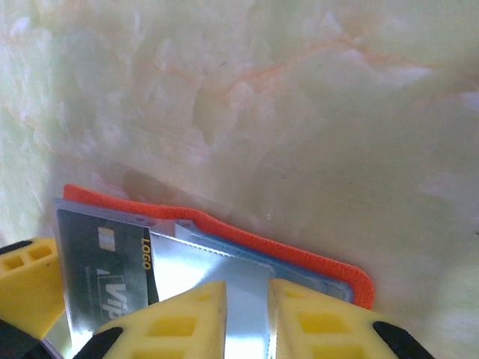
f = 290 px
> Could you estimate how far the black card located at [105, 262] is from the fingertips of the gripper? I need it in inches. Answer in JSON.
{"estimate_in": 2.7}
